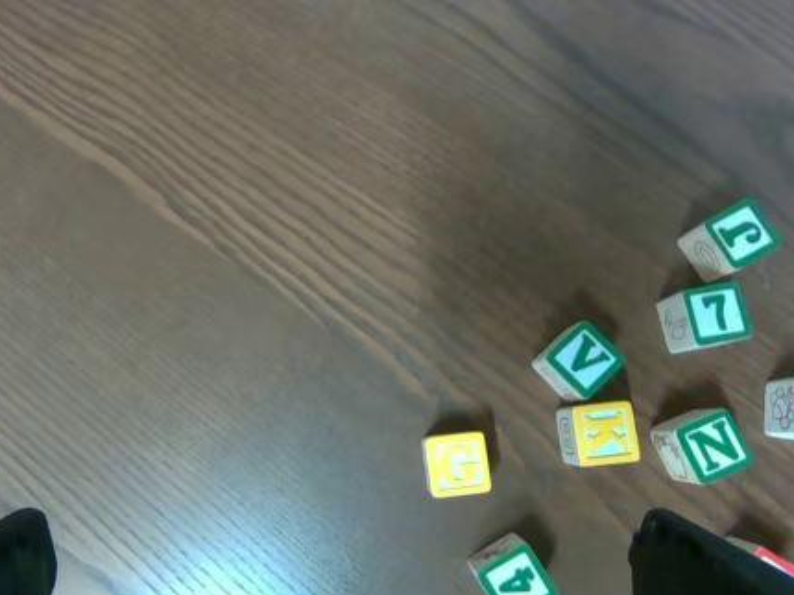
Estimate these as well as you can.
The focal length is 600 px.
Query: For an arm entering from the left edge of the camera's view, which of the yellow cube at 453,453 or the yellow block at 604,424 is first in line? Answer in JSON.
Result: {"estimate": "the yellow cube"}
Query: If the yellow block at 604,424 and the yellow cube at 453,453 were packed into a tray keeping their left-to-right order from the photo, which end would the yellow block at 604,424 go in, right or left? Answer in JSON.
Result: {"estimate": "right"}
